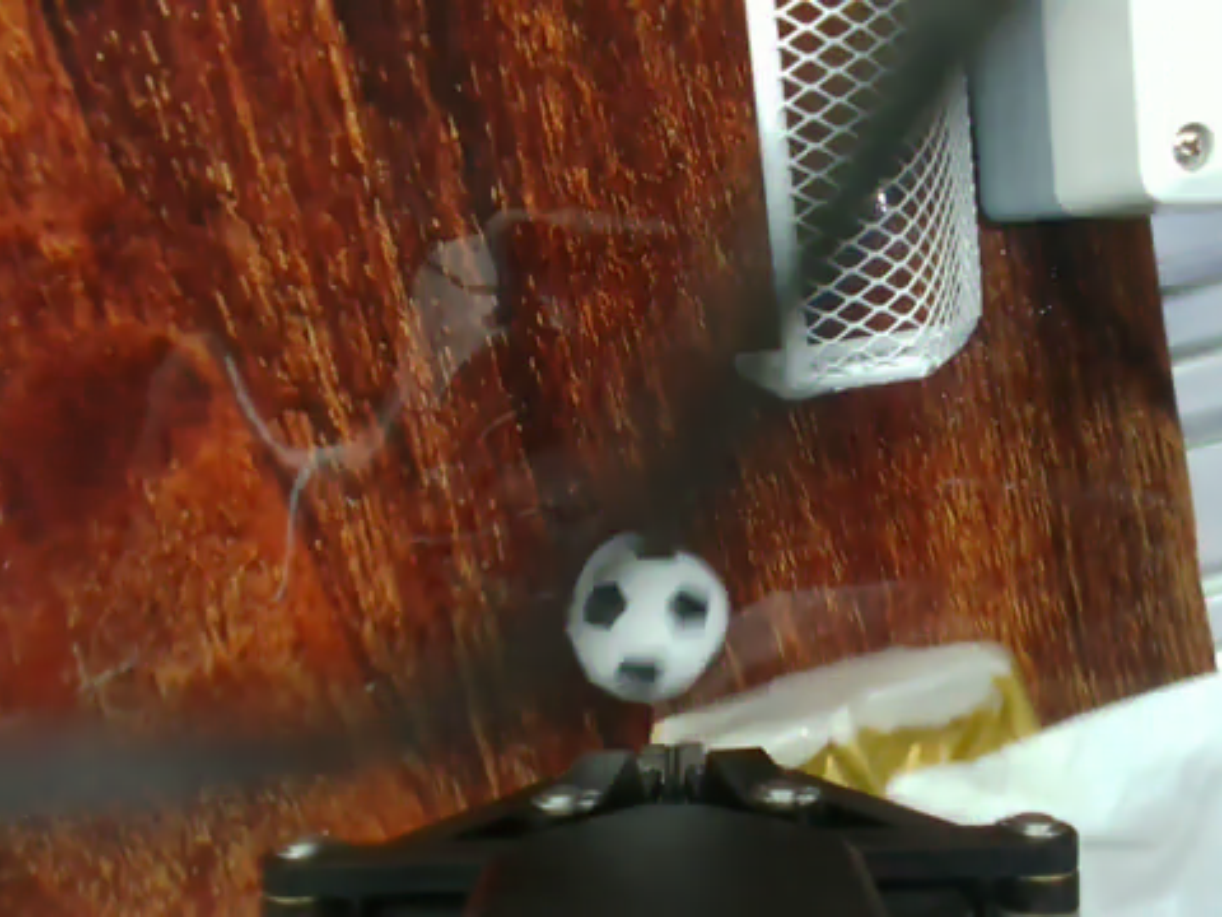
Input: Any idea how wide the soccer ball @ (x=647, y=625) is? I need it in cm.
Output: Approximately 3.7 cm
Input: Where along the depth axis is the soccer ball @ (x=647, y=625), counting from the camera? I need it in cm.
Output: Approximately 27.5 cm
